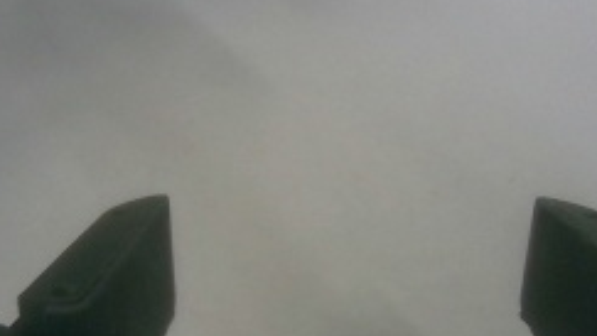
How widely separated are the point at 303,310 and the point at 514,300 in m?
0.06

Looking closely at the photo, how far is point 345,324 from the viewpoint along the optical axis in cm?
14.3

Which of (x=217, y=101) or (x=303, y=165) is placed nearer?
(x=303, y=165)

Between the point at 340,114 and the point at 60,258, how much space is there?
130 millimetres

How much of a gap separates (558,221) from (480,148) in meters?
0.09

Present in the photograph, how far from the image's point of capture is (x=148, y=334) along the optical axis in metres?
0.09

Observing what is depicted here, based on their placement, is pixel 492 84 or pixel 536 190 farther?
pixel 492 84

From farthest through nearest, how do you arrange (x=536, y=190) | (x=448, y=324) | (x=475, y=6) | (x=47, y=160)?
(x=475, y=6), (x=47, y=160), (x=536, y=190), (x=448, y=324)

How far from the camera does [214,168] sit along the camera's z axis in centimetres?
18.2

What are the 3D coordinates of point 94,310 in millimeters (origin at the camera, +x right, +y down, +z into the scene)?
(-26, 18, 66)

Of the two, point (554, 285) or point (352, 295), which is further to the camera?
point (352, 295)

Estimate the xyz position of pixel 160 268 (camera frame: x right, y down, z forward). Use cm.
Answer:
(-2.4, 1.8, 9.2)

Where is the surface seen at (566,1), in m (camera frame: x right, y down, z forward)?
(0.110, -0.068, 0.220)

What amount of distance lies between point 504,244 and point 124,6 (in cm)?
19.6

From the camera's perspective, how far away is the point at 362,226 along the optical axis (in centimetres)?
16.2

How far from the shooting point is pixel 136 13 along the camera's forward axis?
0.24 meters

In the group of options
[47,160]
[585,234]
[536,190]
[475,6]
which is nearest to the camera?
[585,234]

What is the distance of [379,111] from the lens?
0.19 m

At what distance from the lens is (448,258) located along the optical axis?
152 millimetres

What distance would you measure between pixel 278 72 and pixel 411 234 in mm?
87

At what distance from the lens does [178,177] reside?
0.18m

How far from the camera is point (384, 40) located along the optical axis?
21.6 centimetres

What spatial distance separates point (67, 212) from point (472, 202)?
0.429 ft
